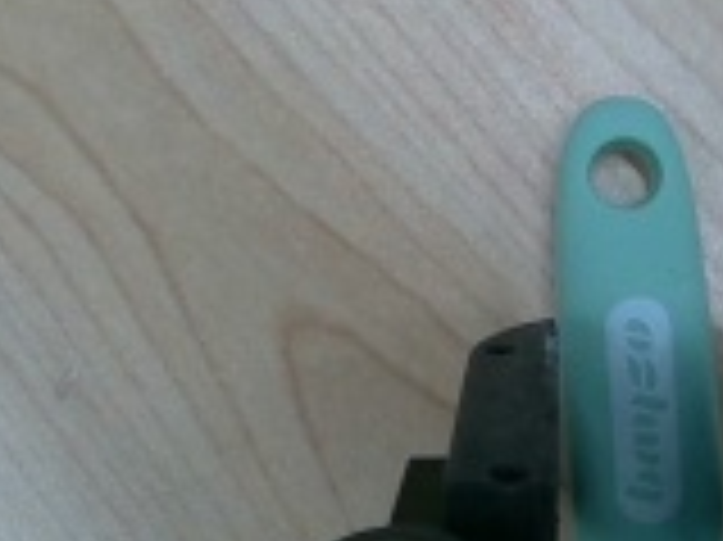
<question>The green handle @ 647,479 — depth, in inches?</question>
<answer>around 3.4 inches</answer>
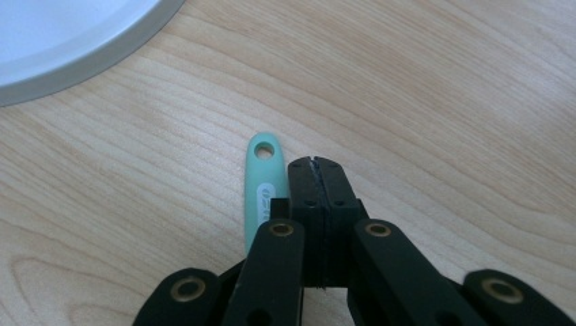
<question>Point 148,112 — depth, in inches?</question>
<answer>around 5.1 inches</answer>
